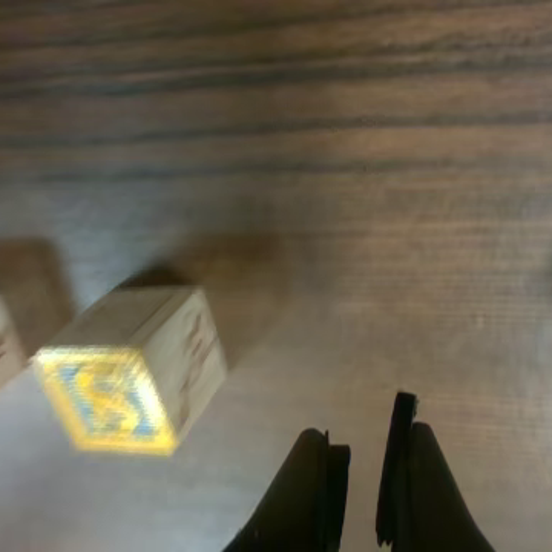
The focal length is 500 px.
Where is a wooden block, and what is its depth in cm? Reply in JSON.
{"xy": [132, 365], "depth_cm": 11.3}
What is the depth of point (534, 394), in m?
0.126
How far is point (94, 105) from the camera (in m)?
0.119
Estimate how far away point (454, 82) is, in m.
0.099
